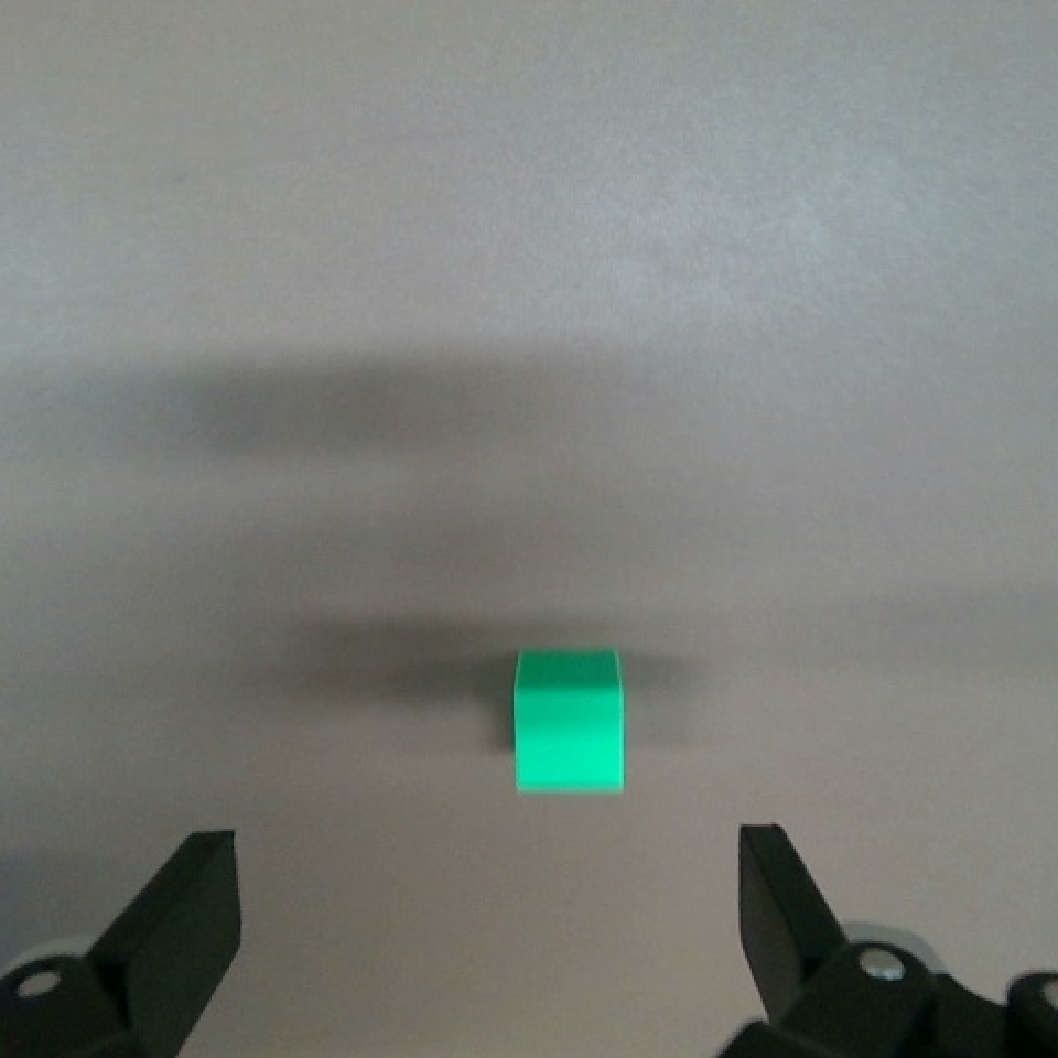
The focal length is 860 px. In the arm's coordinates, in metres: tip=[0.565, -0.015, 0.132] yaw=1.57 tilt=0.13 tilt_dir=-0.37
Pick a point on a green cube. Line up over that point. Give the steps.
Green cube: at (567, 719)
Where the gripper would land: (527, 617)
Offset right in the picture ≈ 0.014 m
Offset up in the picture ≈ -0.022 m
Picture right, in the arm's axes = (cos(yaw), sin(yaw)) = (cos(1.57), sin(1.57)) = (0.001, 1.000)
Picture up, in the arm's axes = (-sin(yaw), cos(yaw)) = (-1.000, 0.001)
Move = offset right × picture right + offset up × picture up = 0.014 × (0.001, 1.000) + (-0.022) × (-1.000, 0.001) = (0.022, 0.014) m
Goal = tip + move = (0.565, -0.015) + (0.022, 0.014) = (0.587, -0.001) m
Distance to move = √(0.022² + 0.014²) = 0.026 m
Lined up before moving (within 0.02 m)? 0.026 ≥ 0.02, so no
